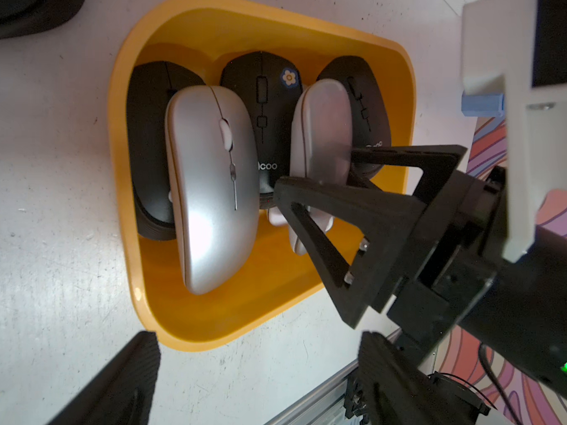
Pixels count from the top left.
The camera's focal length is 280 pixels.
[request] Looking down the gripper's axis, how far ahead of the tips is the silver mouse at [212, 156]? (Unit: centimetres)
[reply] 7.0 cm
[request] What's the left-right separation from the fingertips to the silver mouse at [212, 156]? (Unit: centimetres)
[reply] left by 2.2 cm
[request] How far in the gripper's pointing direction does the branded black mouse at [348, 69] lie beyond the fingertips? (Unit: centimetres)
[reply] 16.0 cm
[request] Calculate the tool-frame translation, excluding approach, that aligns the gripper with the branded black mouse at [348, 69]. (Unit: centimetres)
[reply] right by 6.8 cm, up by 6.9 cm
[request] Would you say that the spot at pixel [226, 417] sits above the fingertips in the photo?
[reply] no
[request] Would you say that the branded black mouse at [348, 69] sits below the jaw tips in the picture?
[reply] no
